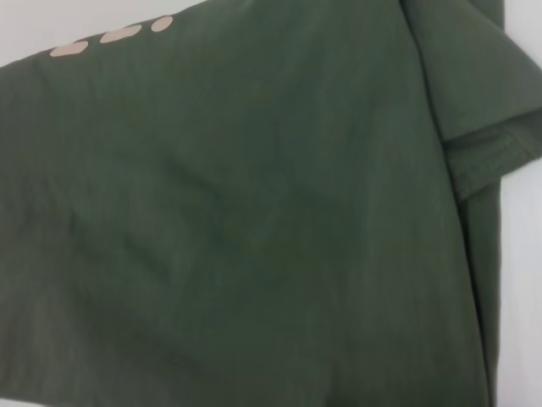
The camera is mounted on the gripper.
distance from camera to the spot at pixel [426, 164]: 9.0in
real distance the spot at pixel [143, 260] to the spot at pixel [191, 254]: 1.4in
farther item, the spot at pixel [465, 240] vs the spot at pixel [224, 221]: the spot at pixel [224, 221]
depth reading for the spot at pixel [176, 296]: 10.4in
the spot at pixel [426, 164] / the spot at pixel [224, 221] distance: 4.1in
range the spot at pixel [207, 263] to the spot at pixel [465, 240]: 4.9in
